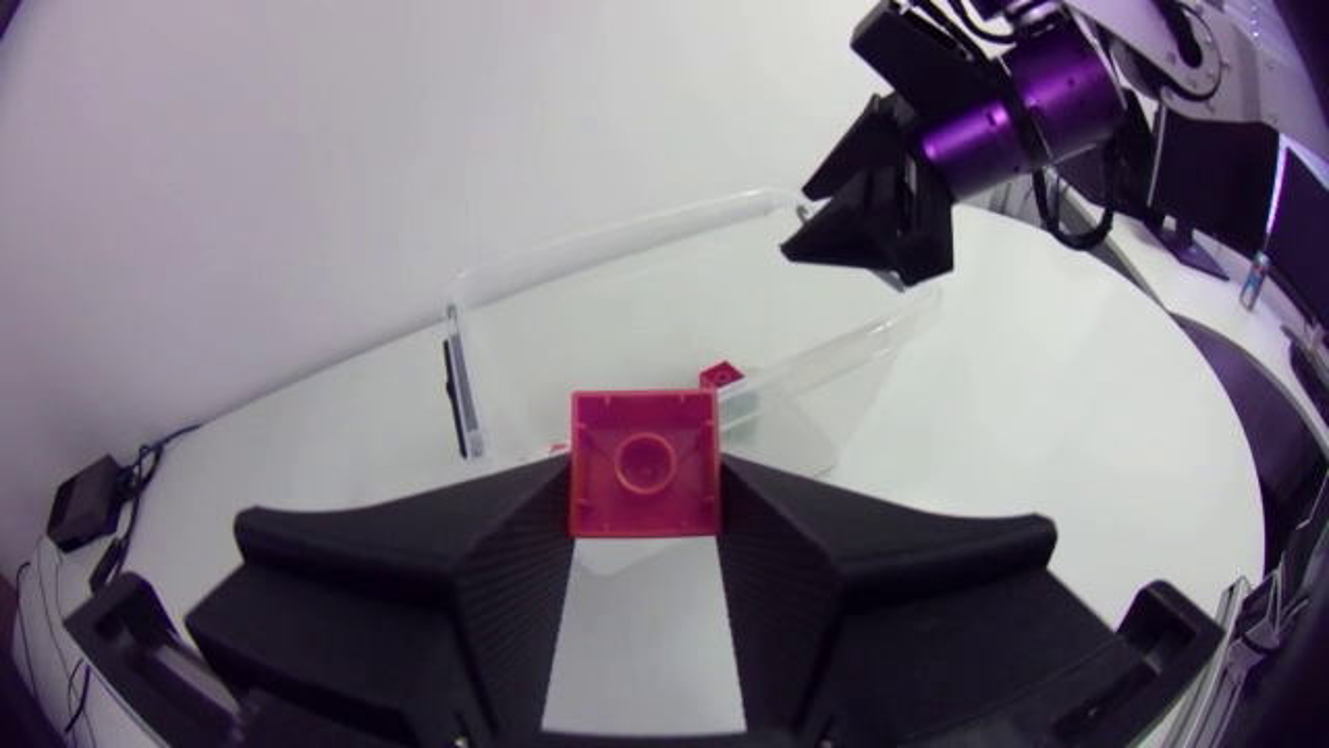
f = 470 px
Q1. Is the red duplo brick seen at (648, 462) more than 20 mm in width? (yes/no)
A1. Yes.

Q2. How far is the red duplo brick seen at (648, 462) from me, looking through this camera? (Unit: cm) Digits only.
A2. 10

